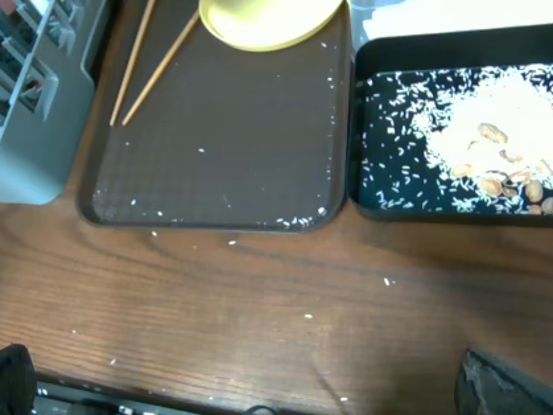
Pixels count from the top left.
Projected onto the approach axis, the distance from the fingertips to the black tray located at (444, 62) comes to 15 in.
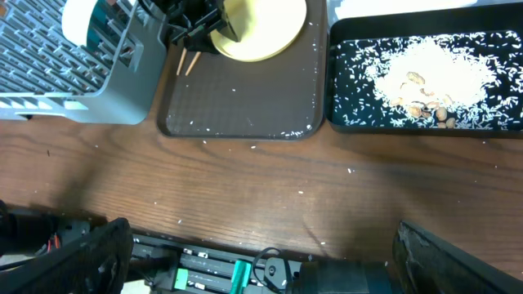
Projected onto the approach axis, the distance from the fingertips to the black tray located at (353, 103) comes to 13 in.
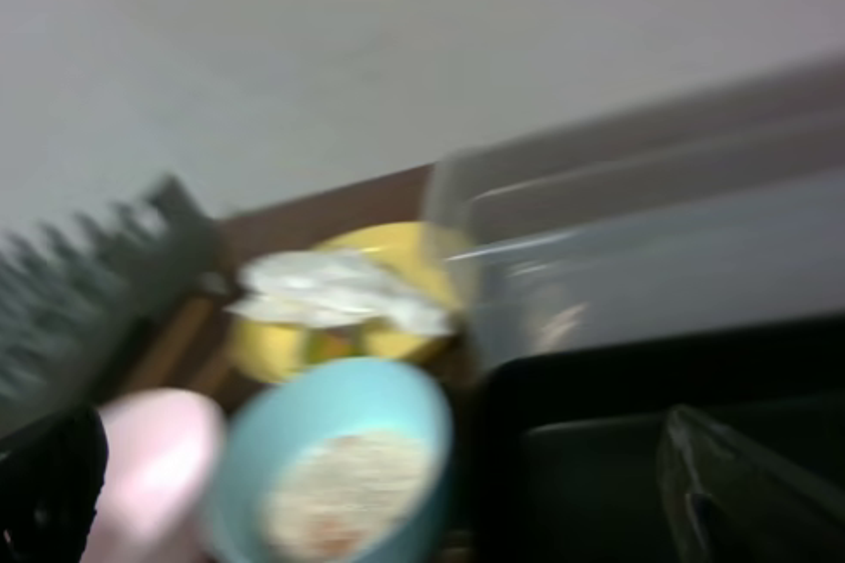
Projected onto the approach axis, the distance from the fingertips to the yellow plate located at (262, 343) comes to 11 in.
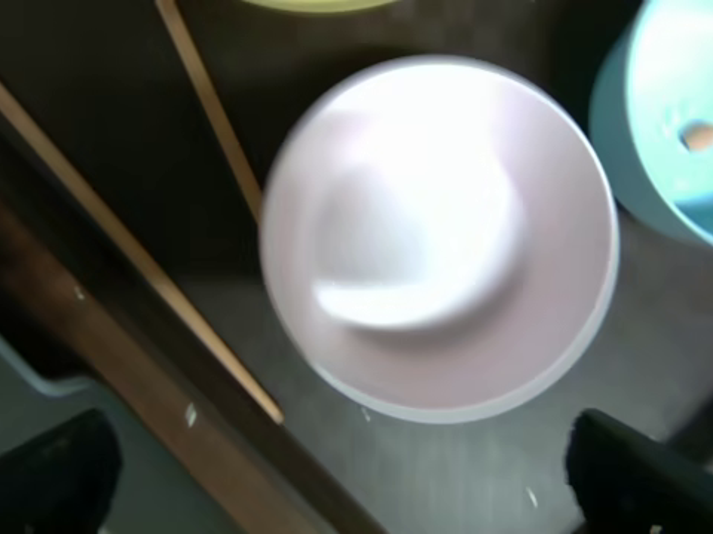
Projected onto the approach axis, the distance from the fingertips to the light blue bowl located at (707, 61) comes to 6 in.
